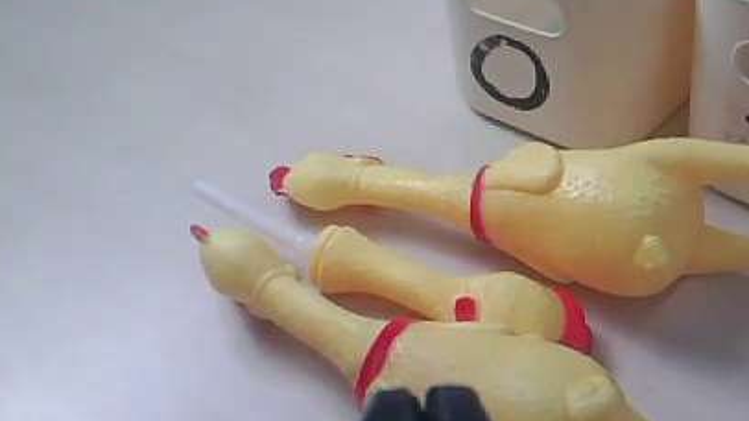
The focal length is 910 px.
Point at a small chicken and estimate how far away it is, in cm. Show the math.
Location: (607, 220)
Edge pixels: (594, 150), (599, 290)
Apparent size = sqrt((599 - 594)**2 + (290 - 150)**2) = 140 px
Physical size ~ 7.5 cm
Depth = focal length * physical size / apparent size = 910 * 7.5 / 140 = 48.8 cm
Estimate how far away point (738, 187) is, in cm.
55.5
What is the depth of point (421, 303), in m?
0.50
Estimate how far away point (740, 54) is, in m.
0.50
